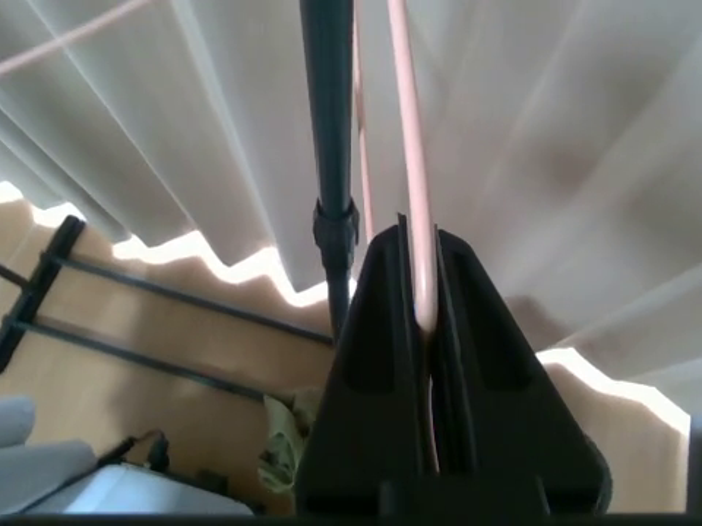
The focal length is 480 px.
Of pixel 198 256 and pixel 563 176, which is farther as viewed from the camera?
pixel 198 256

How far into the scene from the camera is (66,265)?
1.098 meters

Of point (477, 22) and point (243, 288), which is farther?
point (243, 288)

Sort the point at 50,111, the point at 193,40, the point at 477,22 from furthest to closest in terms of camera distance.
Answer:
1. the point at 50,111
2. the point at 193,40
3. the point at 477,22

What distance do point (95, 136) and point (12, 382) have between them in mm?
631

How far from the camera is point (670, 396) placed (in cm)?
102.4

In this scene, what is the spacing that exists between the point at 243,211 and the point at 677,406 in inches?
41.19

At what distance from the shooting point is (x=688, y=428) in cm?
103.7

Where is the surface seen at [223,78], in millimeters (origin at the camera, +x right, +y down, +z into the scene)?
(-138, -200, 523)

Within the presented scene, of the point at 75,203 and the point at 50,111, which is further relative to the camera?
the point at 75,203

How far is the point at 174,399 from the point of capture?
1012mm

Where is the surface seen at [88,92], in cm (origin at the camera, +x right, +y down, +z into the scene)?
(-32.4, -21.1, 60.7)

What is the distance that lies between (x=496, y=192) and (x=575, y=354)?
67.6 centimetres

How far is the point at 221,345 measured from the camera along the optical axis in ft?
3.429

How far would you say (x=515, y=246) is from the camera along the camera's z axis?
727mm

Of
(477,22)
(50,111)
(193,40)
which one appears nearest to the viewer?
(477,22)

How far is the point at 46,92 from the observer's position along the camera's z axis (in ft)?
2.021

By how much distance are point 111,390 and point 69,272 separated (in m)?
0.287

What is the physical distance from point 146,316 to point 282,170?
57.8cm

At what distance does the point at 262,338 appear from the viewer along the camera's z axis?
41.37 inches

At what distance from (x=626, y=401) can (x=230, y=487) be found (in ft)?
2.981

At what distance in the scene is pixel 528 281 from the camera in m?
0.809

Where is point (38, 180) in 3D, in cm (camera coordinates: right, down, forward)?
(-57.0, -15.1, 90.3)
